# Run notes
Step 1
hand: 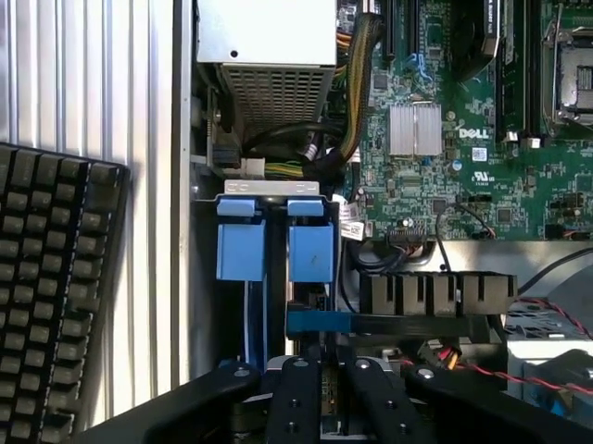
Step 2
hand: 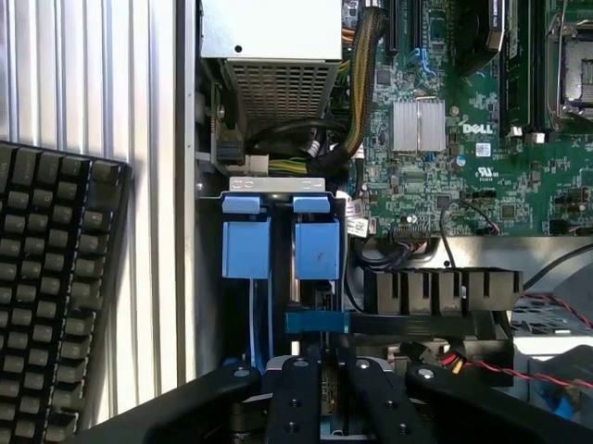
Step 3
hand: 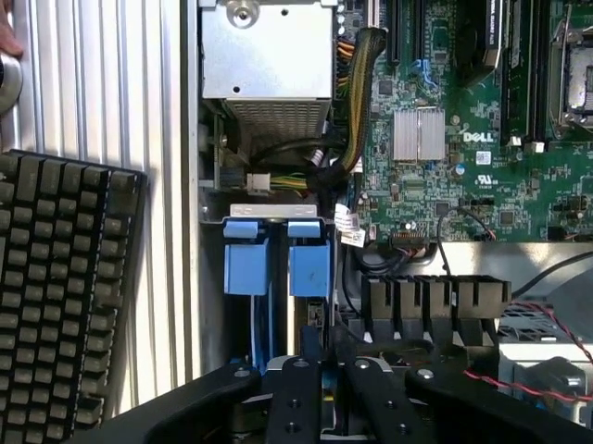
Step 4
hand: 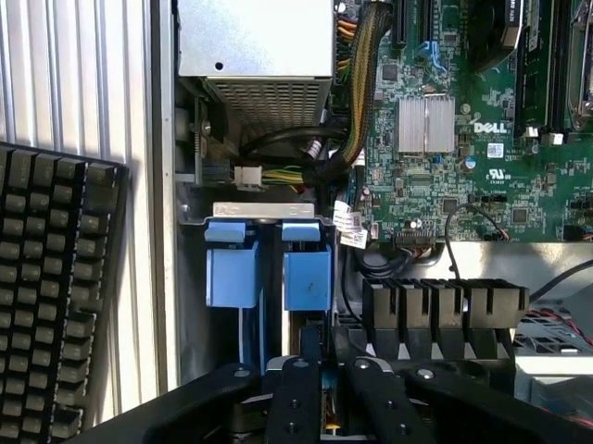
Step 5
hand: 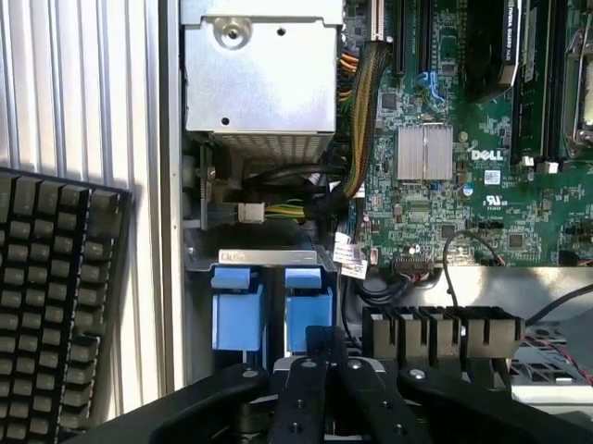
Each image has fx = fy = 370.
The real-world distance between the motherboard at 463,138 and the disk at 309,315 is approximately 21.8 centimetres.
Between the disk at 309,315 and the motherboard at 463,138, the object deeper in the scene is the motherboard.
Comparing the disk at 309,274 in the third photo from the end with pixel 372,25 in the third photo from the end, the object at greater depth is pixel 372,25 in the third photo from the end.
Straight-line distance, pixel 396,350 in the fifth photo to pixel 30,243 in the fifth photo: 29.4 centimetres.
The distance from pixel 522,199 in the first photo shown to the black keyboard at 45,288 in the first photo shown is 40.8 centimetres.
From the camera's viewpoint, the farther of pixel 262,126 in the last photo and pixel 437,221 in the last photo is pixel 437,221 in the last photo.
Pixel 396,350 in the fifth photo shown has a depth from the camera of 23.6 centimetres.
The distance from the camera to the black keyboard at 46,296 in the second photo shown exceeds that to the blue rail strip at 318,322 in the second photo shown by 12.6 centimetres.
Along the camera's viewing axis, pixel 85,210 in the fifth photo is 29.2 centimetres out.
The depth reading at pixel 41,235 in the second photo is 29.3 centimetres.
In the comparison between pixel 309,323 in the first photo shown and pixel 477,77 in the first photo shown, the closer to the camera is pixel 309,323 in the first photo shown.
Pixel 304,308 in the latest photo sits 16.8 centimetres from the camera.
